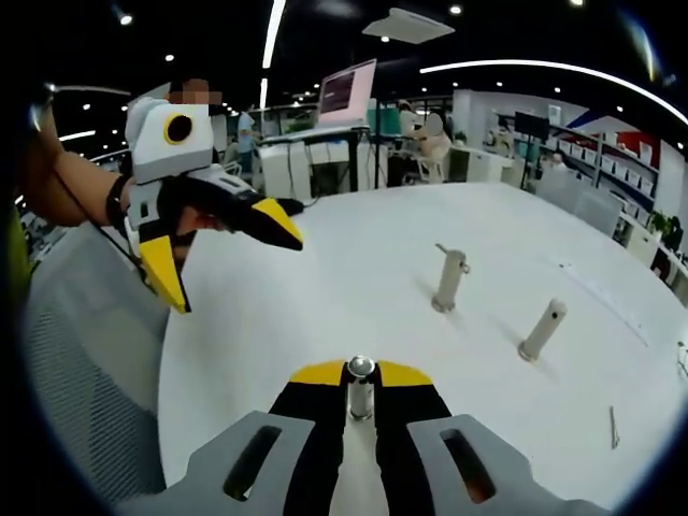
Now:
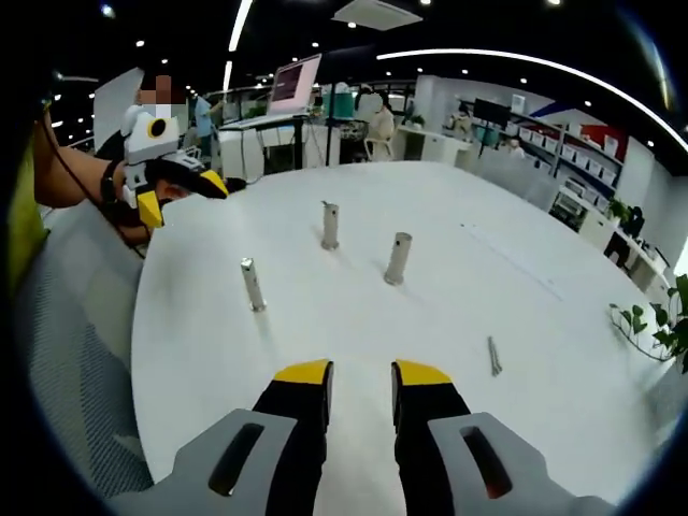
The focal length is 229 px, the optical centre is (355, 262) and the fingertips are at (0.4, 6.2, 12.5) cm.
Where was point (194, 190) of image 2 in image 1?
[239, 229]
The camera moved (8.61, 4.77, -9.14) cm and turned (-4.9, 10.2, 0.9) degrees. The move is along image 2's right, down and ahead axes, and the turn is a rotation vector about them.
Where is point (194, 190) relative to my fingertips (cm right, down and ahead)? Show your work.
In image 1: (239, 229)
Lens distortion: too large to triangulate
Estimated depth ≈ 21.1 cm
Right of the camera ≈ -19.1 cm
Down from the camera ≈ -8.5 cm
From the fingertips = (right, down, depth) − fingertips = (-19.1, -8.5, 21.1) − (0.4, 6.2, 12.5) = (-19.5, -14.7, 8.6) cm
Is that point where the fingertips would close? no
